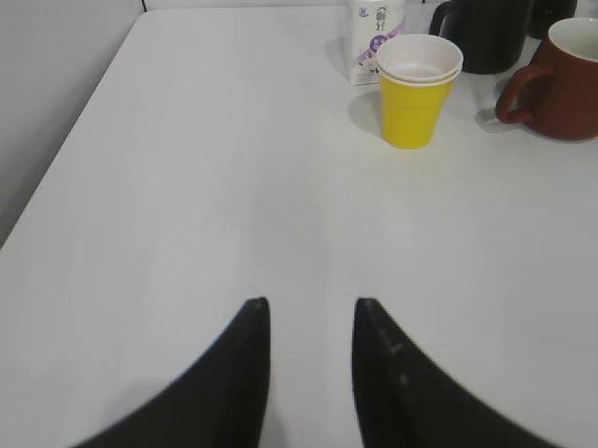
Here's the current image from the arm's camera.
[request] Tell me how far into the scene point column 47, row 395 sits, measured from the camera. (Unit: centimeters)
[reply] 29.1 centimeters.
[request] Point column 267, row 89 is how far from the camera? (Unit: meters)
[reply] Somewhere near 0.514 meters.
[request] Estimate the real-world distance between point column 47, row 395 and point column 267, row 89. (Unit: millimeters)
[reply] About 357 millimeters apart.
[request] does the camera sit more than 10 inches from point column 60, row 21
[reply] Yes
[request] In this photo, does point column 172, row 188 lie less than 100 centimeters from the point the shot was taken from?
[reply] Yes
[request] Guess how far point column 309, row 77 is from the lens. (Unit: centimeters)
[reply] Estimated at 52.8 centimeters.
